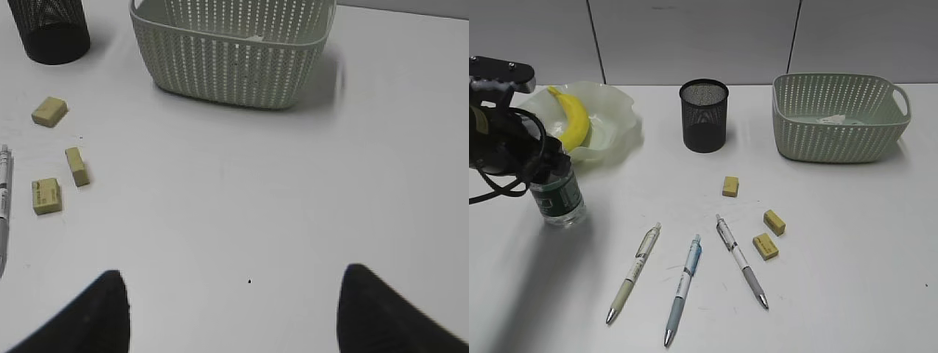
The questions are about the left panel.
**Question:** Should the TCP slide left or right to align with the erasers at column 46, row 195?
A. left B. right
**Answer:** A

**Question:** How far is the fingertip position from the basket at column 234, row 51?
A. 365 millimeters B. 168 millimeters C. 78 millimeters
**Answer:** A

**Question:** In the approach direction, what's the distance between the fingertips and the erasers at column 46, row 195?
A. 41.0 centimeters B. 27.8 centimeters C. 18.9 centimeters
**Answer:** B

